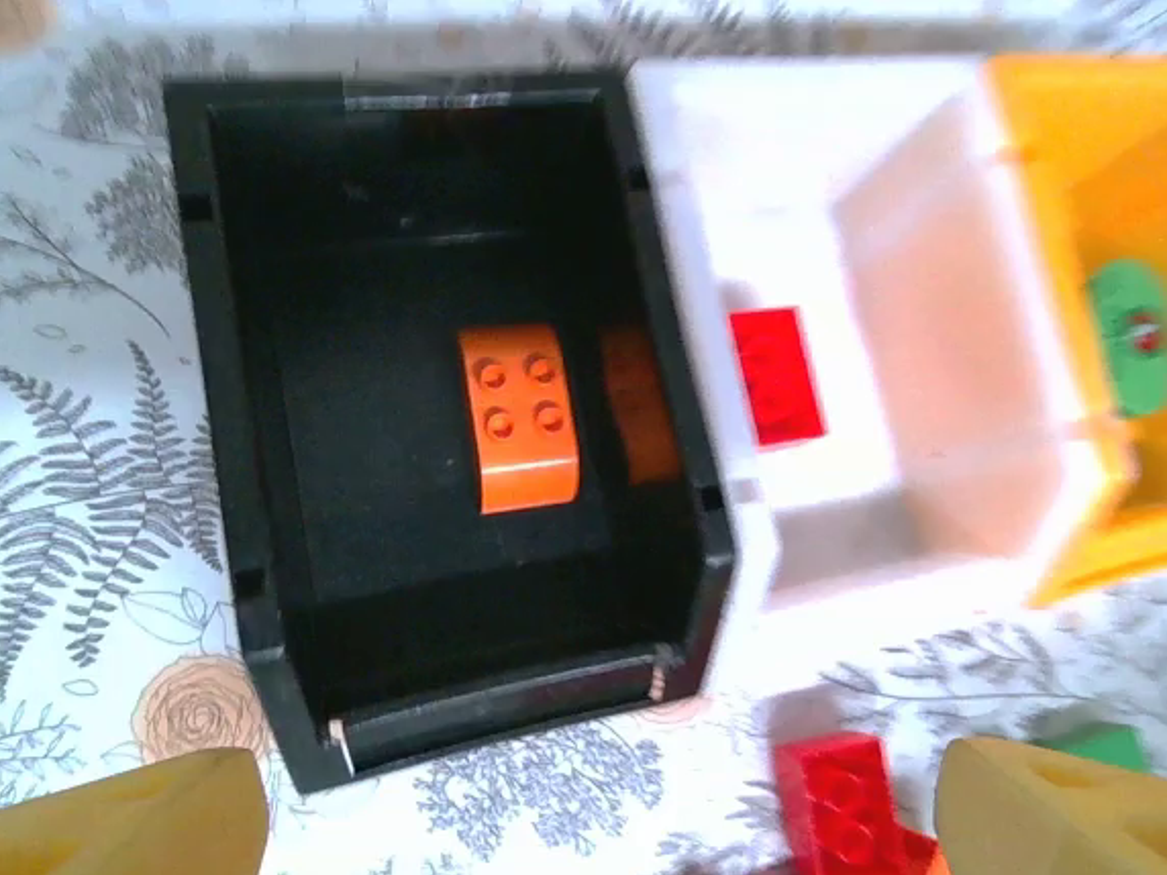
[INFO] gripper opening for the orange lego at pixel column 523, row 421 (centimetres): 3.1
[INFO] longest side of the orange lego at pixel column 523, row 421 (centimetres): 5.9
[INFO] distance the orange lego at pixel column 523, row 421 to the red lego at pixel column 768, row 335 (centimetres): 9.1
